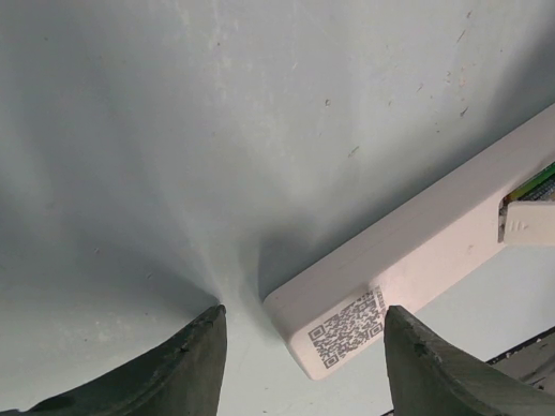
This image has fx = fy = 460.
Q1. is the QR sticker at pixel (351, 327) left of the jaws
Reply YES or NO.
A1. NO

